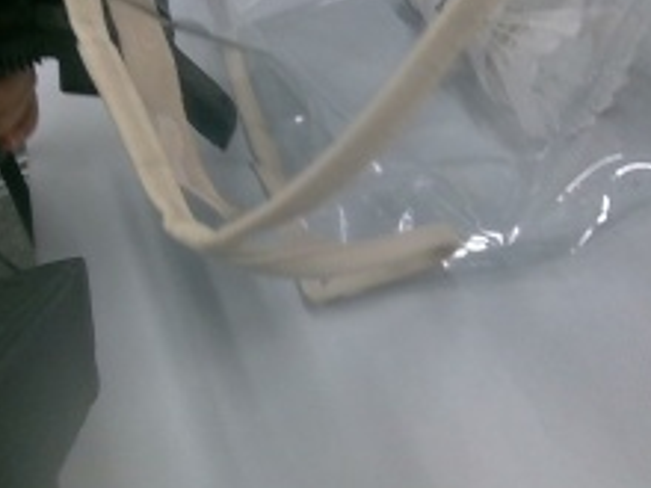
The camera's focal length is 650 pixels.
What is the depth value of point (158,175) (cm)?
around 17.0 centimeters
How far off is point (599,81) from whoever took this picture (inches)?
around 12.6 inches
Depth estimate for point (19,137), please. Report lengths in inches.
around 10.4 inches
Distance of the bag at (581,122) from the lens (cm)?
around 30.8 centimeters
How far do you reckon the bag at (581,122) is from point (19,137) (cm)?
around 25.4 centimeters
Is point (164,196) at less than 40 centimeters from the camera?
yes
